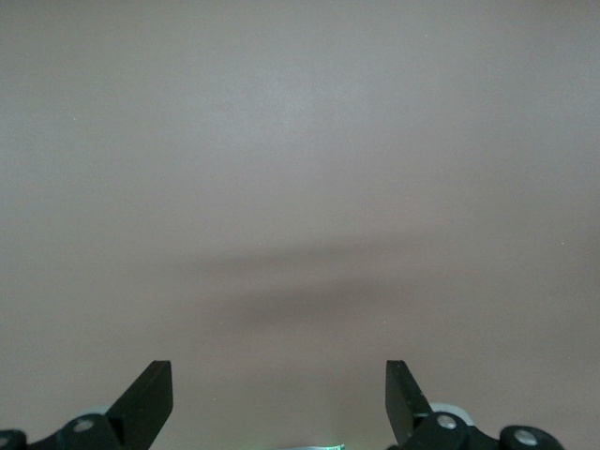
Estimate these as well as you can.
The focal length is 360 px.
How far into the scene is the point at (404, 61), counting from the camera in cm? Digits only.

56.6

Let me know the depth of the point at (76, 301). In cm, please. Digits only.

62.8

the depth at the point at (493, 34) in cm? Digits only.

56.1

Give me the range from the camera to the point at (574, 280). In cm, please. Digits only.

63.9

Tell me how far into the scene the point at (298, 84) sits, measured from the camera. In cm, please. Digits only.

57.0

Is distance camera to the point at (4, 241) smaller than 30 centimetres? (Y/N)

N

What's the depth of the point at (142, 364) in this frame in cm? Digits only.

65.2

